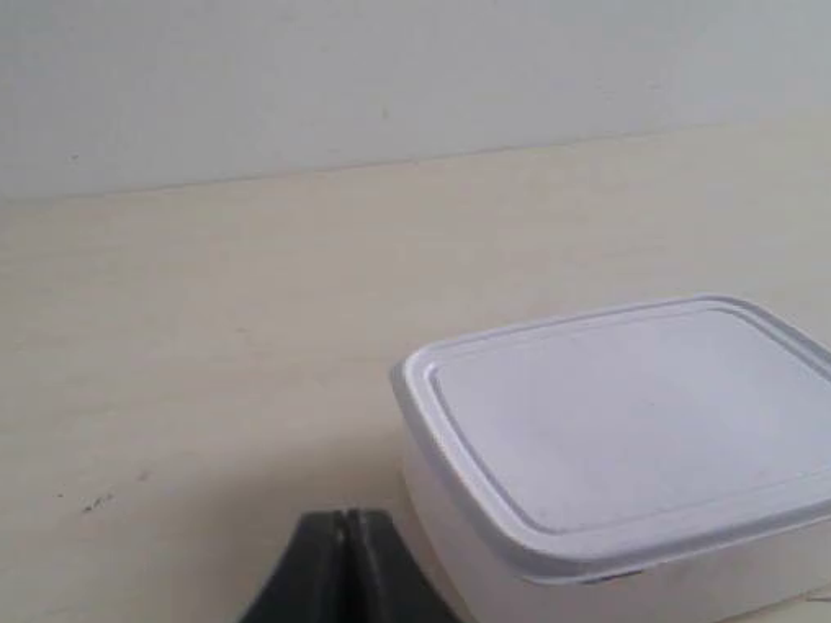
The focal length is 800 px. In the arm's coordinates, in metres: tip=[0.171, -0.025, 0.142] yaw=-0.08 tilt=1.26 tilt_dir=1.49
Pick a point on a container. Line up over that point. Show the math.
Container: at (635, 460)
Going straight down, the gripper lands: below the picture
Error right in the picture ≈ 0.110 m
Error up in the picture ≈ 0.139 m
Picture right, in the arm's axes = (cos(yaw), sin(yaw)) = (cos(-0.08), sin(-0.08)) = (0.997, -0.080)
Picture up, in the arm's axes = (-sin(yaw), cos(yaw)) = (0.080, 0.997)
Move = error right × picture right + error up × picture up = 0.110 × (0.997, -0.080) + 0.139 × (0.080, 0.997) = (0.121, 0.130) m
New position = tip + move = (0.171, -0.025) + (0.121, 0.130) = (0.292, 0.105) m
Distance to move = √(0.121² + 0.130²) = 0.178 m
Lined up before the move (within 0.02 m)? 0.178 ≥ 0.02, so no
